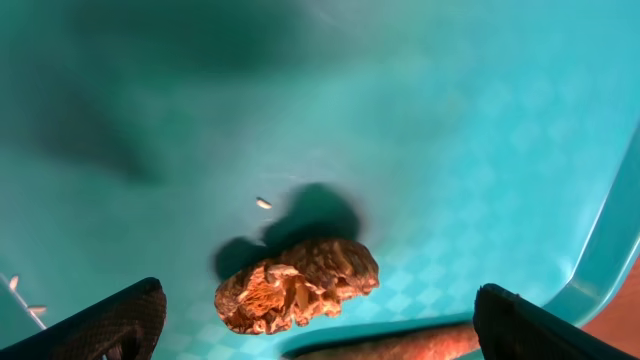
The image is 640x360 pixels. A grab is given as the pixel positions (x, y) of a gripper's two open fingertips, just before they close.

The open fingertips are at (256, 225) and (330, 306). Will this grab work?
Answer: Yes

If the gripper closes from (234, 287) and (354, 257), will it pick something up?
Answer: No

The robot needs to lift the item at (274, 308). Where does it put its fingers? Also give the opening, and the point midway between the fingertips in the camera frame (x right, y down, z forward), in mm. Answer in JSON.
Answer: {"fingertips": [[222, 327], [387, 227]], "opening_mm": 89, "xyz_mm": [-9, 44, 144]}

